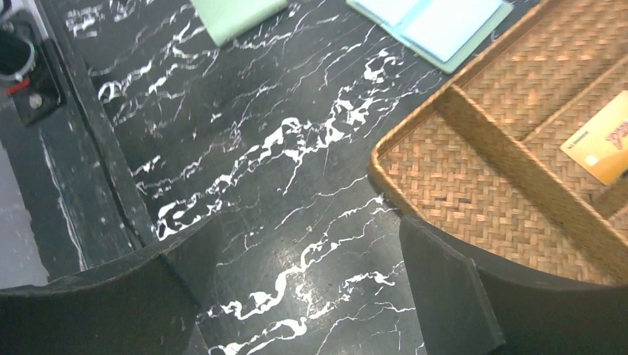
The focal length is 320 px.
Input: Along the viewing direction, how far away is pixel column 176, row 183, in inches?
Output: roughly 15.4 in
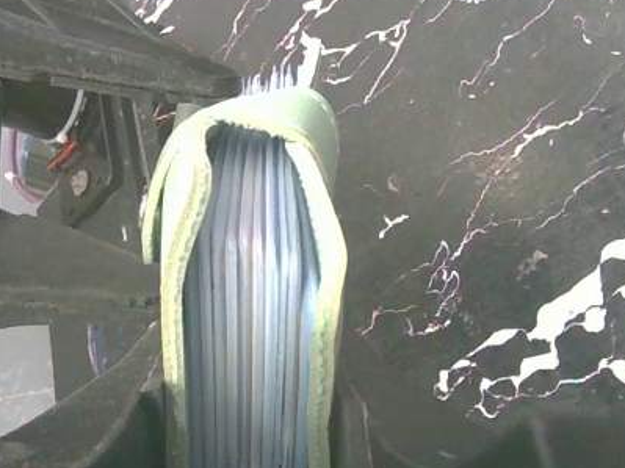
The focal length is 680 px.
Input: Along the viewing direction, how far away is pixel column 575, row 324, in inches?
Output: roughly 9.0 in
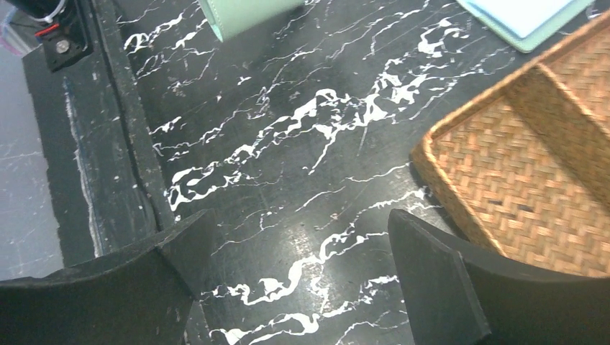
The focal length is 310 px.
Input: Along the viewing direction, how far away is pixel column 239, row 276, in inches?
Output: roughly 12.3 in
